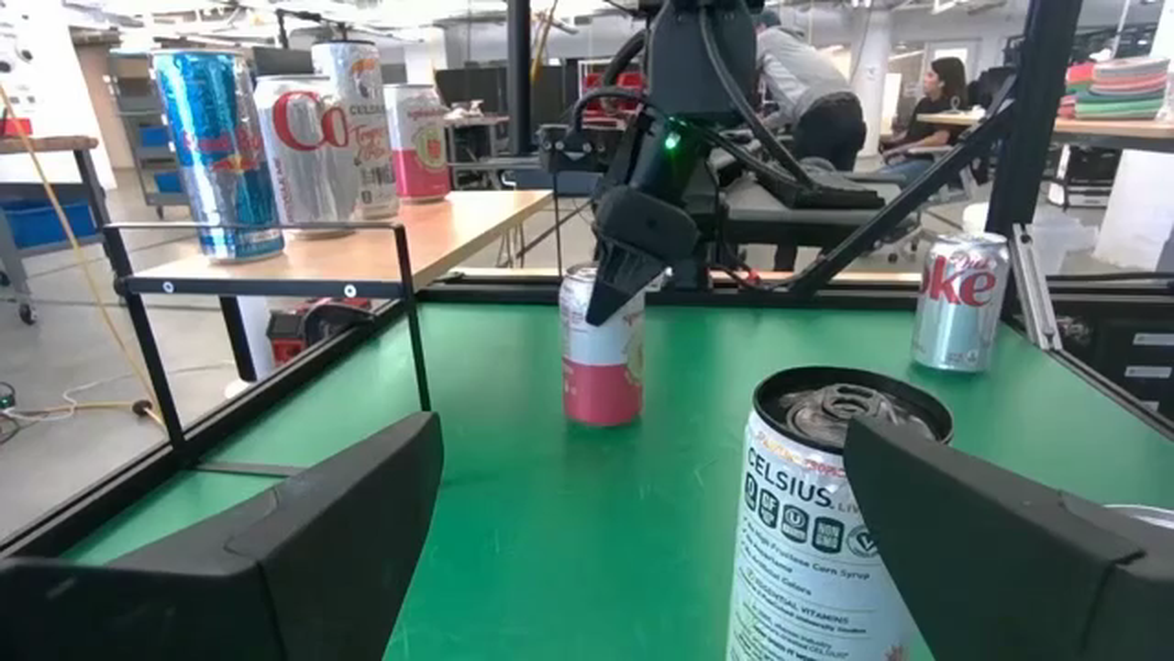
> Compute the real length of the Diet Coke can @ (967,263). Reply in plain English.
Physically, the Diet Coke can @ (967,263) is about 12.3cm in length.
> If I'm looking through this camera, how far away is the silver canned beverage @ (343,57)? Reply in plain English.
The z-distance from the camera to the silver canned beverage @ (343,57) is 47.4cm.
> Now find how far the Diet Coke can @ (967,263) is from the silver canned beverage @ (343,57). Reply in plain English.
From the silver canned beverage @ (343,57) to the Diet Coke can @ (967,263) it is 55.1cm.
